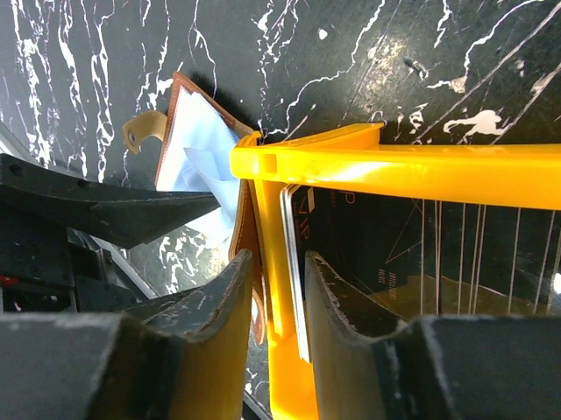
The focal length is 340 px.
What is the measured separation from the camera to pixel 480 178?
68mm

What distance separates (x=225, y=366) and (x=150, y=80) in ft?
0.772

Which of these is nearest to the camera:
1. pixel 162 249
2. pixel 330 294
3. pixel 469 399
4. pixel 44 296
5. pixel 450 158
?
pixel 469 399

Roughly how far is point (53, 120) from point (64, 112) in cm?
3.5

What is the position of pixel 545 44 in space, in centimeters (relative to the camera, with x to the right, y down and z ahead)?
(8.9, -5.8, 11.6)

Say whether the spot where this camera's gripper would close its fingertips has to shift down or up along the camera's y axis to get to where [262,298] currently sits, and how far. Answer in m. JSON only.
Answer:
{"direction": "down", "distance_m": 0.021}

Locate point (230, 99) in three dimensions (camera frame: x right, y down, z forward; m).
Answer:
(-0.032, -0.070, 0.209)

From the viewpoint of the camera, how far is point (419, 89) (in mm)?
144

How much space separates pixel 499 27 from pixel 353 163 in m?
0.089

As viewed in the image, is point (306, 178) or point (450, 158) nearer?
point (450, 158)

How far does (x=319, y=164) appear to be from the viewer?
0.304 feet

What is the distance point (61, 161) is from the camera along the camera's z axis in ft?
1.291

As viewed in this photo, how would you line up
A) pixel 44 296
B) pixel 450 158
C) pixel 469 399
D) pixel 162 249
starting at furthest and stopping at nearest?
pixel 162 249 → pixel 44 296 → pixel 450 158 → pixel 469 399

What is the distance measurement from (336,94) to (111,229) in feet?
0.515

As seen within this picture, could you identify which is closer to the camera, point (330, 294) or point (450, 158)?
point (450, 158)

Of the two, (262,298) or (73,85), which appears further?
(73,85)

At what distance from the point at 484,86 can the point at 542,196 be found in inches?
3.38

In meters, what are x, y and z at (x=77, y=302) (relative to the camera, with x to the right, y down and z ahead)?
(-0.110, 0.047, 0.181)

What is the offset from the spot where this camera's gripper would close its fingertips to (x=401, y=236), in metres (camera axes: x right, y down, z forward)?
(0.058, -0.008, 0.014)

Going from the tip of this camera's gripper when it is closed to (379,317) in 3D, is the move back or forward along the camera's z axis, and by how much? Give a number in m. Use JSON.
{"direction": "back", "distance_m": 0.073}

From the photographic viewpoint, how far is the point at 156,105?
25.5 centimetres

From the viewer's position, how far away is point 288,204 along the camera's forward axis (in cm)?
12.6

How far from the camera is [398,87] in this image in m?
0.149

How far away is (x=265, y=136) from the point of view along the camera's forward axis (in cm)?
20.2

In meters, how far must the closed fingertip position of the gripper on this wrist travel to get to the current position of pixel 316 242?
0.017

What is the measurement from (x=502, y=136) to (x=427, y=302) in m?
0.081

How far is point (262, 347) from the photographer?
27.4 centimetres
